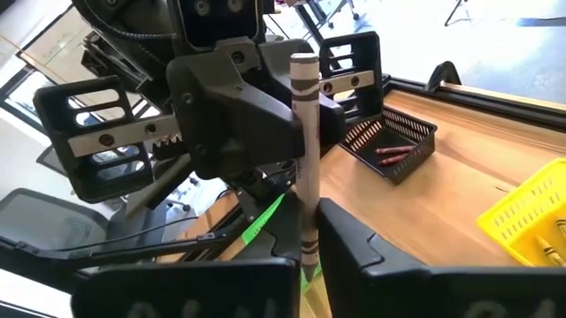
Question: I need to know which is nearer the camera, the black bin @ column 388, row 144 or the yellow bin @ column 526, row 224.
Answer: yellow bin

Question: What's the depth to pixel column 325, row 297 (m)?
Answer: 0.418

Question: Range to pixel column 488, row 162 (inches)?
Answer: 15.8

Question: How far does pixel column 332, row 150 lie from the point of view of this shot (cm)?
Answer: 62.7

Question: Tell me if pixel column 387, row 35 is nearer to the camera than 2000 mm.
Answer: No.

